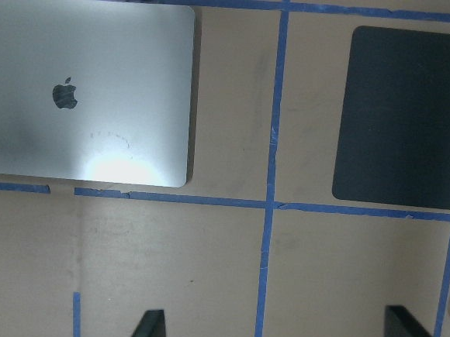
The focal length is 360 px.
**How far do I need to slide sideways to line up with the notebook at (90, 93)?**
That's 20.3 centimeters left.

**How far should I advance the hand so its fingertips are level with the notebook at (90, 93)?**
The notebook at (90, 93) is 29.1 centimeters ahead.

